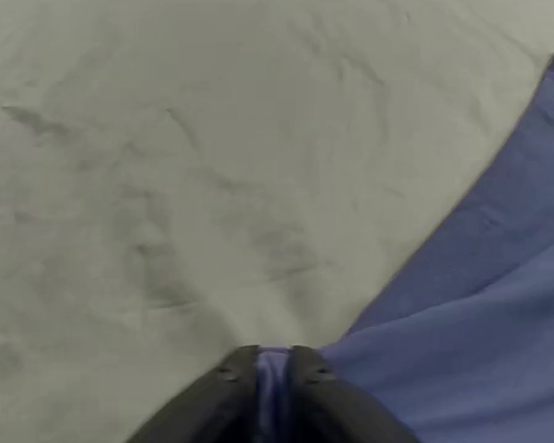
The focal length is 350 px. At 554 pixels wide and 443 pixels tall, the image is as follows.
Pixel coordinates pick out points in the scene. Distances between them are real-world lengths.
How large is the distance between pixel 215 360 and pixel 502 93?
24.9 centimetres

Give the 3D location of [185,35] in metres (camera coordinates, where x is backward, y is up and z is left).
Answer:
(-0.211, 0.127, 0.063)

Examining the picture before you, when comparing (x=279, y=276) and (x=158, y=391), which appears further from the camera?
(x=279, y=276)

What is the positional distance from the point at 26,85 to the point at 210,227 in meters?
0.169

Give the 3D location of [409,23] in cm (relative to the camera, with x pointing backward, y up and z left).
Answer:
(-24.8, 16.6, -11.3)

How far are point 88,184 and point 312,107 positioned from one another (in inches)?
4.66

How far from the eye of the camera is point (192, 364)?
0.109m

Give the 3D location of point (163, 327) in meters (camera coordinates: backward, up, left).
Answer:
(-0.112, -0.037, 0.039)

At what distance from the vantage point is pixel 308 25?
0.228 meters

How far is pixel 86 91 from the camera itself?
0.174 metres

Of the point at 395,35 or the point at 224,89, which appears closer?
the point at 224,89

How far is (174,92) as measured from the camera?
176mm

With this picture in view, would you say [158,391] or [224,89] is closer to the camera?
[158,391]

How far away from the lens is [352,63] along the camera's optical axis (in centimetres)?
20.4

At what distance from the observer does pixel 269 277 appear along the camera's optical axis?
125 millimetres

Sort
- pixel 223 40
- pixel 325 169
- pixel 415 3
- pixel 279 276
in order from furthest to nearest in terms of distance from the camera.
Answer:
1. pixel 415 3
2. pixel 223 40
3. pixel 325 169
4. pixel 279 276

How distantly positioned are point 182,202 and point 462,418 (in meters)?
0.160

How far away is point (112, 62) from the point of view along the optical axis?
0.626 feet

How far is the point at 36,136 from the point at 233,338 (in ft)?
0.480

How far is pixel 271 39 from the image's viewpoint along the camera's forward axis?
213 millimetres

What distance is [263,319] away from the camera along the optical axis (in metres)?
0.117

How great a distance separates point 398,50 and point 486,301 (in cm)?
17.9

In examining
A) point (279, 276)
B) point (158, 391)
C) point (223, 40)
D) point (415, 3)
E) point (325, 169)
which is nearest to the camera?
point (158, 391)
